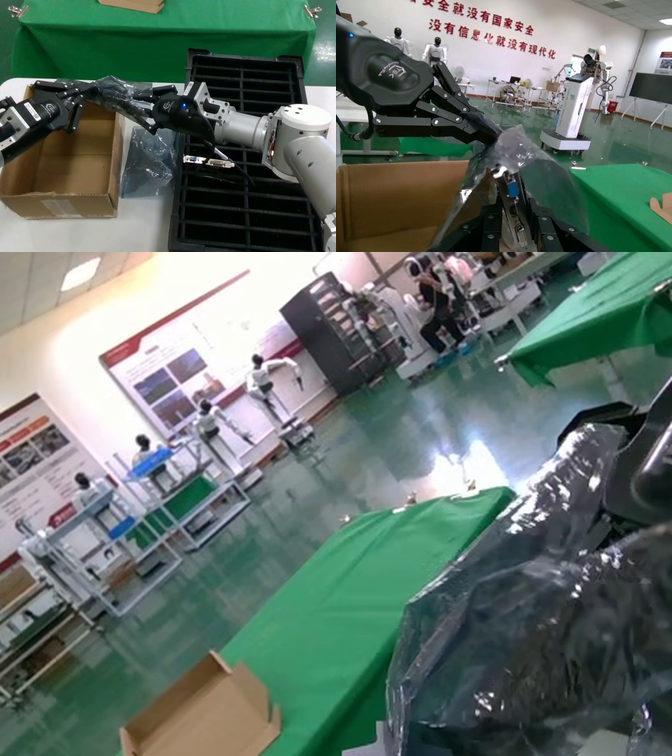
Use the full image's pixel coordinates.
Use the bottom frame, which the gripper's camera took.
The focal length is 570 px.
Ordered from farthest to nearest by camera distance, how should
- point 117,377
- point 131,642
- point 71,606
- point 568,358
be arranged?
point 117,377 → point 71,606 → point 131,642 → point 568,358

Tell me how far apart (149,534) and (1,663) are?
77.14 inches

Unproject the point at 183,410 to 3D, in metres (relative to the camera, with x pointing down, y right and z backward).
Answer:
(-1.252, -2.055, -7.834)

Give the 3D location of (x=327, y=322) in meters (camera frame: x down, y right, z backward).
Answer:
(-2.459, -0.116, -7.784)

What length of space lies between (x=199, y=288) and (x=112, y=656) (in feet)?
17.361

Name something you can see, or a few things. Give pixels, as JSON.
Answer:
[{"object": "film", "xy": [491, 653]}]

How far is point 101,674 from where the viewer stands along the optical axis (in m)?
5.026

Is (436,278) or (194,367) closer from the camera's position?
(436,278)

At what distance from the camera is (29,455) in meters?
7.035

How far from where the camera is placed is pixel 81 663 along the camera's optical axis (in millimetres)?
5703

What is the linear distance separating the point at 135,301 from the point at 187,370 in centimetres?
110.1

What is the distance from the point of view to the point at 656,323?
1515 millimetres

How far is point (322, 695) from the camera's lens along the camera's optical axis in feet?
2.900

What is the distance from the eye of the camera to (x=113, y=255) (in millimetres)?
7184

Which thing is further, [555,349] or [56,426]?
[56,426]

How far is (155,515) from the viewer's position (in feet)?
21.556

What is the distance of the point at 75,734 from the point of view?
424.0 cm

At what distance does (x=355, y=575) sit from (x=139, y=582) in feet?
19.764
